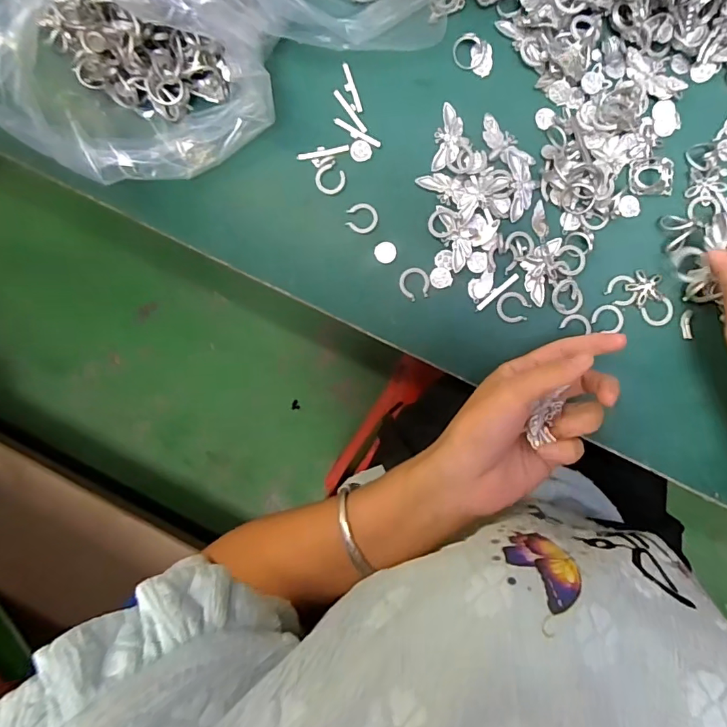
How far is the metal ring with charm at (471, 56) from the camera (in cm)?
33.7
